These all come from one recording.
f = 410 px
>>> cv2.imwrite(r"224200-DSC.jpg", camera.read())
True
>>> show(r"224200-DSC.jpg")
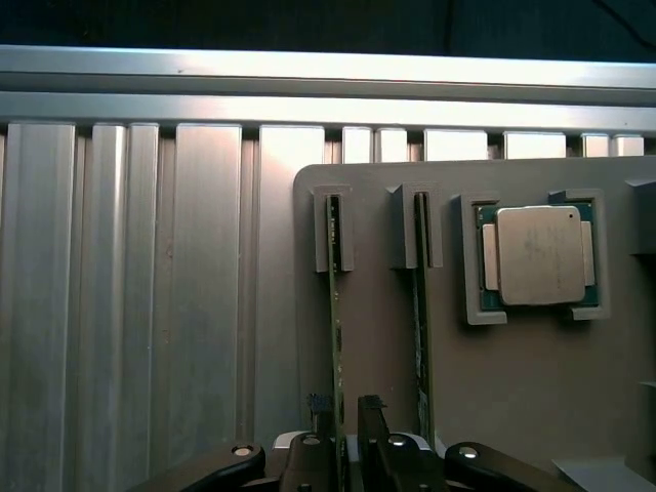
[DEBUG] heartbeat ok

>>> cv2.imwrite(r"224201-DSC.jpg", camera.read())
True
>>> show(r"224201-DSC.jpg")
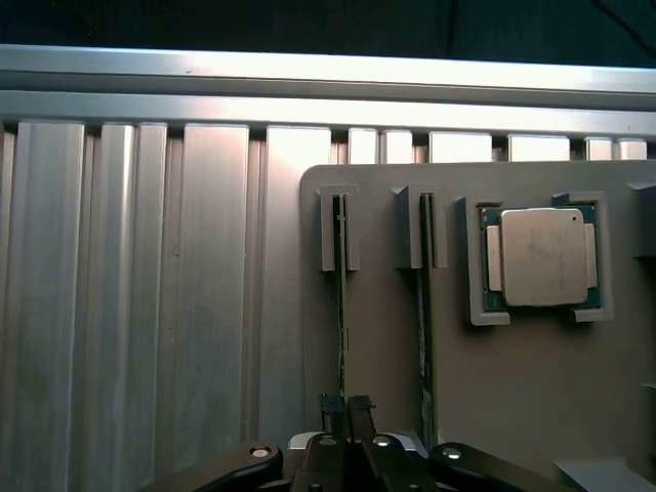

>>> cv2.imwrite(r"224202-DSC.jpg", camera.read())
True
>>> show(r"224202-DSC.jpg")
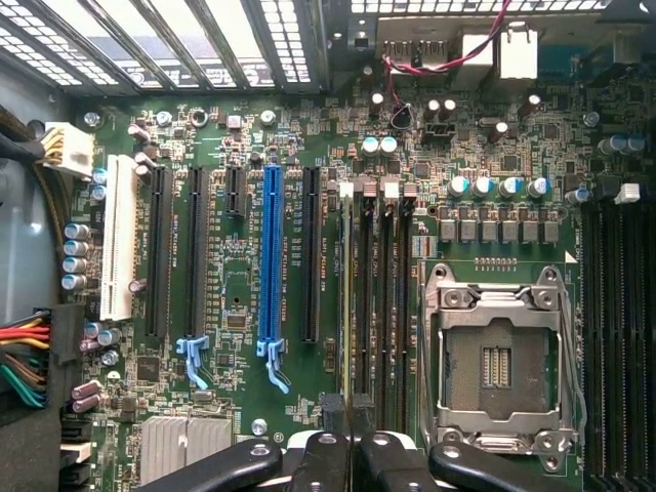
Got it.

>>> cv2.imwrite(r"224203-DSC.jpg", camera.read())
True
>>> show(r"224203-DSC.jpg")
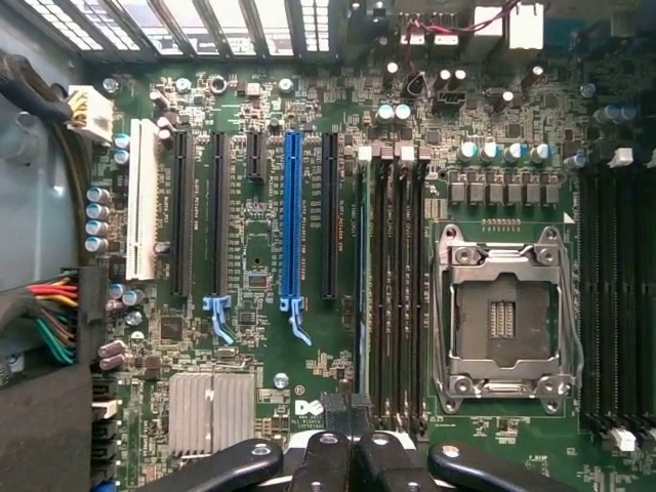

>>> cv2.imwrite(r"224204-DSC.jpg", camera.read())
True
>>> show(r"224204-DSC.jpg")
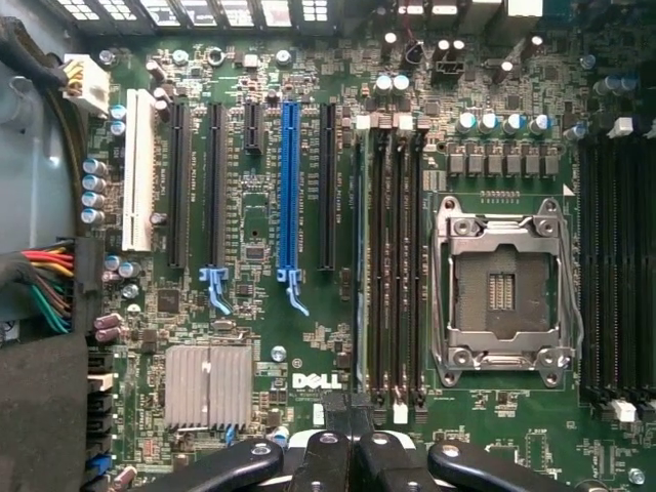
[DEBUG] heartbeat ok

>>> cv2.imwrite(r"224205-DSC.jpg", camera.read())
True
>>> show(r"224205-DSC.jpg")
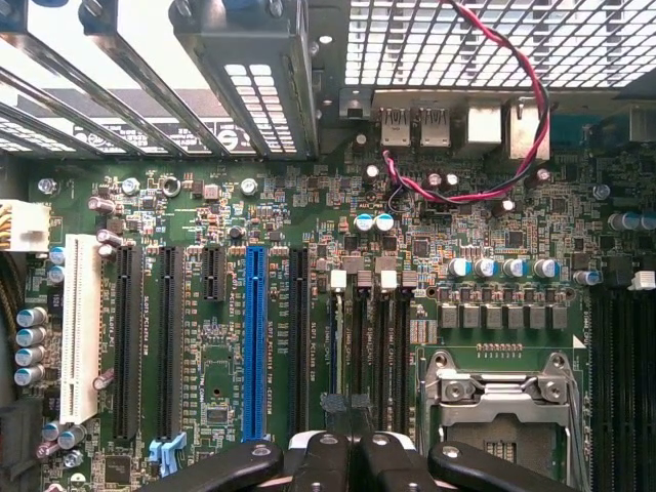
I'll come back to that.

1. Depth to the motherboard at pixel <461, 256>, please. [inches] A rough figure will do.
8 inches
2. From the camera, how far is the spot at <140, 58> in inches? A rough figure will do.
4 inches
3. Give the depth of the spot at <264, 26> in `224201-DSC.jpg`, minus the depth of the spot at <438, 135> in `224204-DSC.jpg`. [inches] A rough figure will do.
33 inches
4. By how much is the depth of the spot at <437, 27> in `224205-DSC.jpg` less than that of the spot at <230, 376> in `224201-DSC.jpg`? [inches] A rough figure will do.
3 inches
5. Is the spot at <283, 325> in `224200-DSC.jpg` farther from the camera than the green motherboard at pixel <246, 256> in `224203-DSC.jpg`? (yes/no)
No
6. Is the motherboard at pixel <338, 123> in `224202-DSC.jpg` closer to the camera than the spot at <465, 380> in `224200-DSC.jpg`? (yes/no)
No
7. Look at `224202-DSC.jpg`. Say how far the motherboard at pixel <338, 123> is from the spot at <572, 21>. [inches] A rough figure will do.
5 inches
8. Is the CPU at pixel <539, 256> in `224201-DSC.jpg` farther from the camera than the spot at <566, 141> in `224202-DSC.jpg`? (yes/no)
No
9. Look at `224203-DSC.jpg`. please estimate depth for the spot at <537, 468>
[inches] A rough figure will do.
9 inches
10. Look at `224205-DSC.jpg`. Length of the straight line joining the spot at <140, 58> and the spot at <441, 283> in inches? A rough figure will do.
6 inches
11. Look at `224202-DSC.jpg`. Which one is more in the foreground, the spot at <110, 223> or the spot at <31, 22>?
The spot at <31, 22>
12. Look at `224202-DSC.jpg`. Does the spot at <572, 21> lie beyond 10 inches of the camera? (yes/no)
No
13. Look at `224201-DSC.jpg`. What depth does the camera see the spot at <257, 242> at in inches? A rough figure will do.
8 inches
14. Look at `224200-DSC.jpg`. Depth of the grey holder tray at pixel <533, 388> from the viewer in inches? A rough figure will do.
7 inches
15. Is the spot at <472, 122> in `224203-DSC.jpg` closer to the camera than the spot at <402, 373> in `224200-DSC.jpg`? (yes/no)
No
